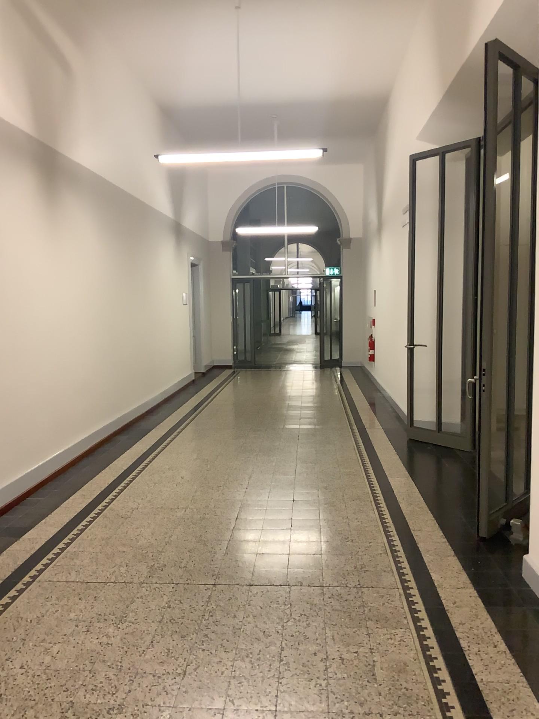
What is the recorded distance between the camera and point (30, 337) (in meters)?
4.95

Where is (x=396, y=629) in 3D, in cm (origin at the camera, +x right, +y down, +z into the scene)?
(60, 130, 279)

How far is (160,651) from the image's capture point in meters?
2.63

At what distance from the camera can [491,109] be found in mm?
4012

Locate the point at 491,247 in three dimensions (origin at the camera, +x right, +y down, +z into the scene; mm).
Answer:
(1414, -662, 3783)

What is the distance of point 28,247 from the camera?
16.0ft

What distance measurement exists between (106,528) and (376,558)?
1805 millimetres

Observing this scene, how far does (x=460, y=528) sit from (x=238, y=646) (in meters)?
1.95

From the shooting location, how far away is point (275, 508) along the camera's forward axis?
4.39m

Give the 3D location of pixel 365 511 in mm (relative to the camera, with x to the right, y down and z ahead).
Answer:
(700, 1155, 4320)

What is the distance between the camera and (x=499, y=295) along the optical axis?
147 inches

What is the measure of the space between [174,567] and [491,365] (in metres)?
2.30

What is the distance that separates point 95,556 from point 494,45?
4170 millimetres

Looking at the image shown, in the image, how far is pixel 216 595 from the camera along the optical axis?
123 inches

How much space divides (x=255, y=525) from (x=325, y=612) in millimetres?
1202

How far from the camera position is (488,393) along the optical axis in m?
3.81

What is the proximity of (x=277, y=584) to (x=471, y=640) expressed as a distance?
40.5 inches

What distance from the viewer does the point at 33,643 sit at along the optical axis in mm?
2707
